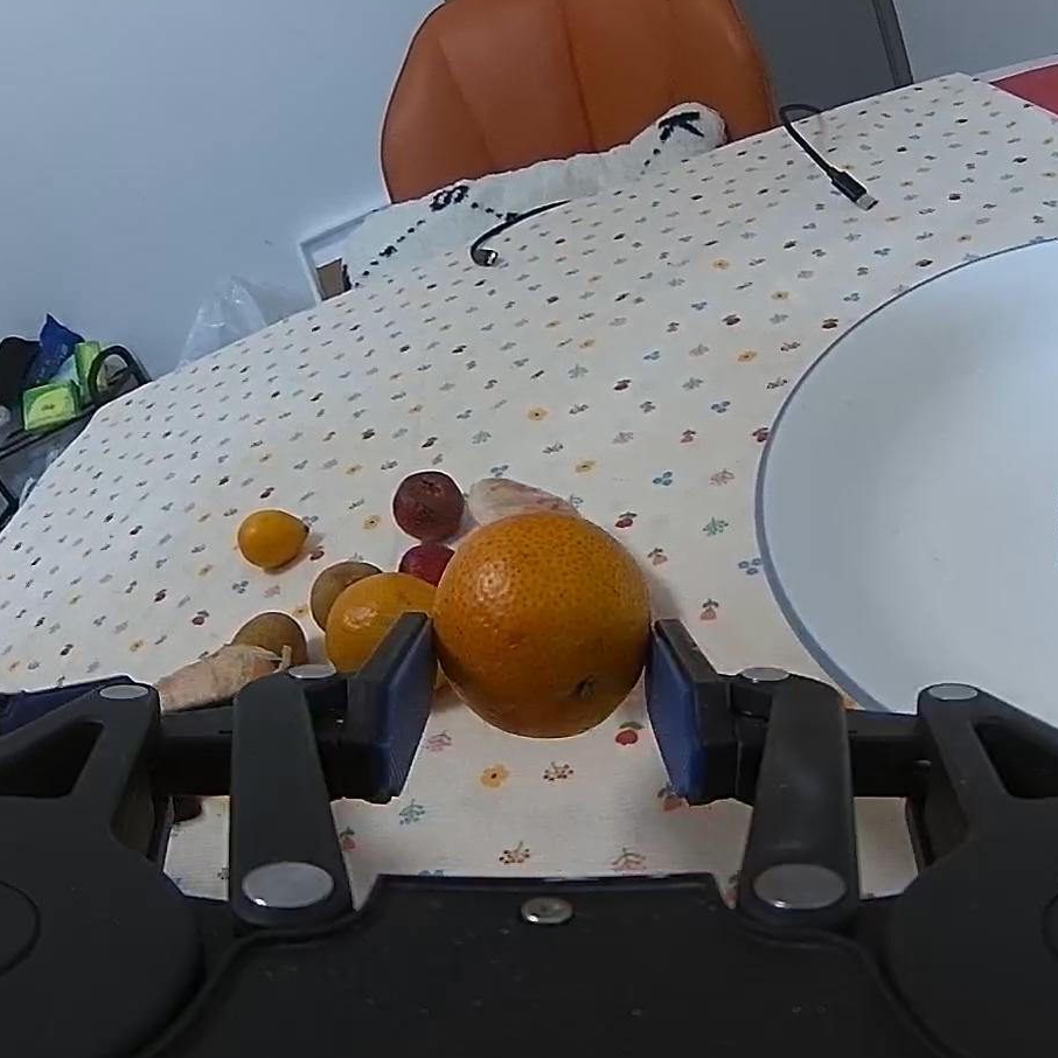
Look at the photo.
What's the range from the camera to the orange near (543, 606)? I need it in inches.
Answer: I'd say 4.8 inches.
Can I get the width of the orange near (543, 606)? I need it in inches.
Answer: I'd estimate 1.3 inches.
